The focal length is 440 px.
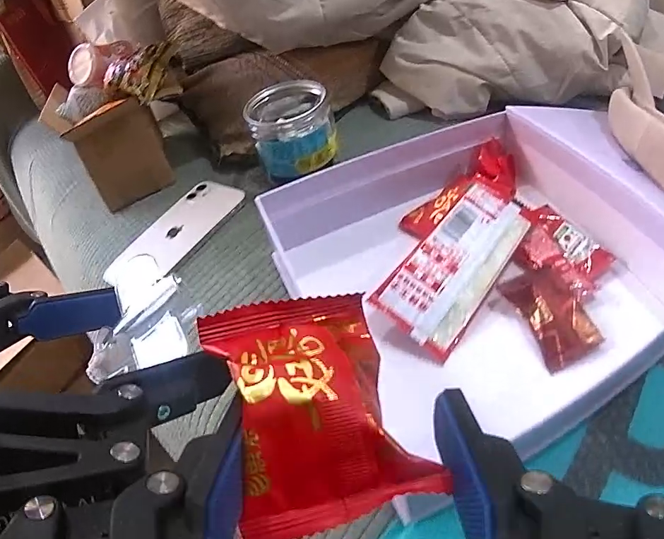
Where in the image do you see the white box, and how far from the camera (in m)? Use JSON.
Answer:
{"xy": [620, 191], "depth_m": 0.246}

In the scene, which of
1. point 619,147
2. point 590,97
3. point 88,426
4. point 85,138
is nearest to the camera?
point 88,426

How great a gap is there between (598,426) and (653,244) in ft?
0.415

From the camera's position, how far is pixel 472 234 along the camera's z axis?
0.279m

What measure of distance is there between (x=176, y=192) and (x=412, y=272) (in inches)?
11.48

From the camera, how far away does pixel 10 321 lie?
14.5 centimetres

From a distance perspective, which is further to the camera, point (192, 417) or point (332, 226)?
point (332, 226)

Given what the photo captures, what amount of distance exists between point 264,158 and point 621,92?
320 millimetres

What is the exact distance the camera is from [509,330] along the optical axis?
0.830ft

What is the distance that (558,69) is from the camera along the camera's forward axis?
396 millimetres

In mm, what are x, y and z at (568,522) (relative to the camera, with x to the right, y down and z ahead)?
(41, 44, 59)

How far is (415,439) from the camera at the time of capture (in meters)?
0.219

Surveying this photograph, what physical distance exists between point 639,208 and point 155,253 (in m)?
0.385

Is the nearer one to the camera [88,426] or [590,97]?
[88,426]

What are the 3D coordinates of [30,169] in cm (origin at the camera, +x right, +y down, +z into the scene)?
(-55.7, -18.9, 64.7)

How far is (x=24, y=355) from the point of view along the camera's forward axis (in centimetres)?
48.8

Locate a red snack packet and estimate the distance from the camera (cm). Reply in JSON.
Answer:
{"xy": [309, 417], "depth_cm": 10.3}

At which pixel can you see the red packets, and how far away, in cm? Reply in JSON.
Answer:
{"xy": [500, 255], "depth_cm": 27.3}

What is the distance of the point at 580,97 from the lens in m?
0.434

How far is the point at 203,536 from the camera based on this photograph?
0.064 metres
